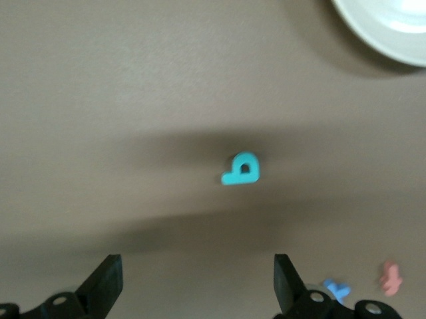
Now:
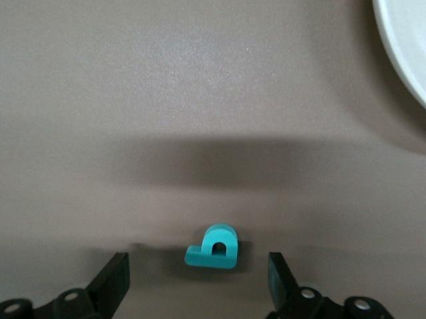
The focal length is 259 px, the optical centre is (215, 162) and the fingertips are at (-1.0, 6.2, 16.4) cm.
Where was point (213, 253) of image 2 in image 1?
[241, 173]
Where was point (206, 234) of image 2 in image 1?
[234, 160]
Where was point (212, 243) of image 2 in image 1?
[239, 165]
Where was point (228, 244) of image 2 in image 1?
[251, 164]
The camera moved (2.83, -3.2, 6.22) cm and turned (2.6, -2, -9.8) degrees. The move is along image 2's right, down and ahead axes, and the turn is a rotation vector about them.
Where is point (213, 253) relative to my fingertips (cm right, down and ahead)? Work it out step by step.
In image 1: (241, 173)
Lens distortion: small
With the camera's turn undone = (241, 173) rotated by (-2.6, 2, 9.8) degrees = (247, 190)
Shift in y = 190 - 253 = -63 px
Pixels from centre = 190 - 162 = 28 px
Depth = (focal length × move down - pixels from centre × move ahead) / shift = (259 × (-3.2) - 28 × 6.22) / (-63) = (-828.8 - 174.16) / (-63) = -1002.96 / (-63) = 15.9 cm
Right of the camera = (x - centre x) × depth / focal length = (213 - 215) × 15.9 / 259 = -0.1 cm
Down from the camera = (y - centre y) × depth / focal length = (253 - 162) × 15.9 / 259 = 5.6 cm
Offset = (right, down, depth) - fingertips = (-0.1, 5.6, 15.9) - (-1.0, 6.2, 16.4) = (0.9, -0.6, -0.5) cm
If I closed now, would that point be between the fingertips? yes
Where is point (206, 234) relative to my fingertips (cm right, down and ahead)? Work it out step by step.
In image 1: (234, 160)
Lens distortion: small
With the camera's turn undone = (234, 160) rotated by (-2.6, 2, 9.8) degrees = (242, 176)
Shift in y = 176 - 234 = -58 px
Pixels from centre = 176 - 162 = 14 px
Depth = (focal length × move down - pixels from centre × move ahead) / shift = (259 × (-3.2) - 14 × 6.22) / (-58) = (-828.8 - 87.08) / (-58) = -915.88 / (-58) = 15.8 cm
Right of the camera = (x - centre x) × depth / focal length = (206 - 215) × 15.8 / 259 = -0.5 cm
Down from the camera = (y - centre y) × depth / focal length = (234 - 162) × 15.8 / 259 = 4.4 cm
Offset = (right, down, depth) - fingertips = (-0.5, 4.4, 15.8) - (-1.0, 6.2, 16.4) = (0.5, -1.8, -0.6) cm
If I closed now, would that point be between the fingertips? no
